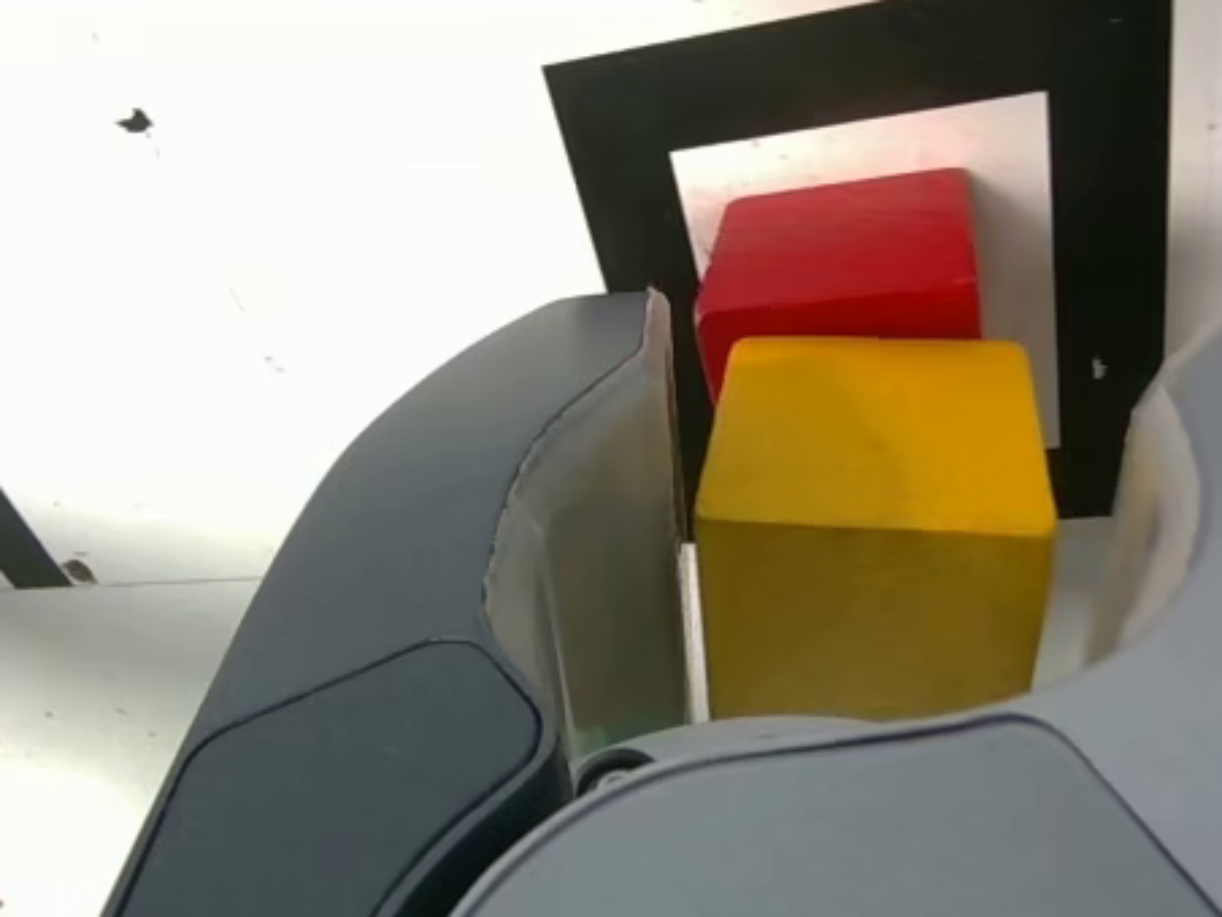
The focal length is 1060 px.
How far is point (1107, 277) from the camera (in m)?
0.180
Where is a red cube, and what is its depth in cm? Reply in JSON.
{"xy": [839, 269], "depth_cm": 15.4}
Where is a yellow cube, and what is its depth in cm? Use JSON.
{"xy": [877, 520], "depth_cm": 11.6}
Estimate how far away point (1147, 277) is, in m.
0.179
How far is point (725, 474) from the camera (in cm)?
12.6
